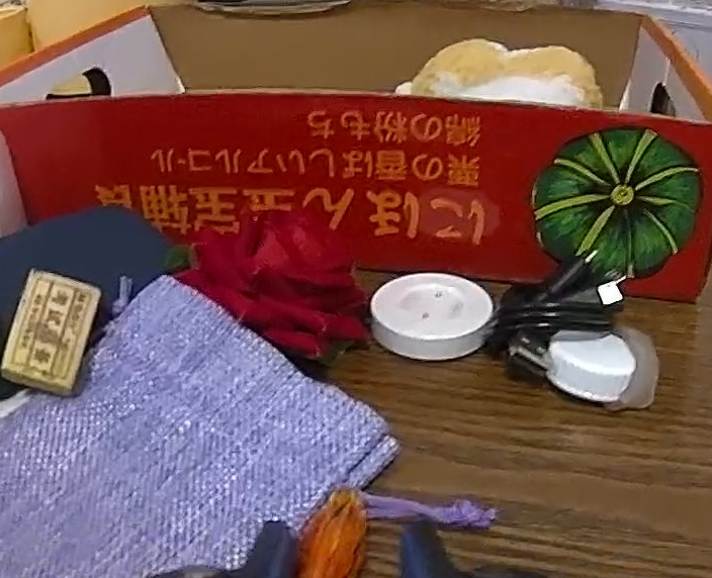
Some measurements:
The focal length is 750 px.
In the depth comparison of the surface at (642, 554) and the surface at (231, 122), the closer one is the surface at (642, 554).
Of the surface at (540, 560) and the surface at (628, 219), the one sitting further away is the surface at (628, 219).
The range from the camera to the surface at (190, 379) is 20.3 centimeters.
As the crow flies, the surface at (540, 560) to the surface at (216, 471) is 8.3 centimeters.
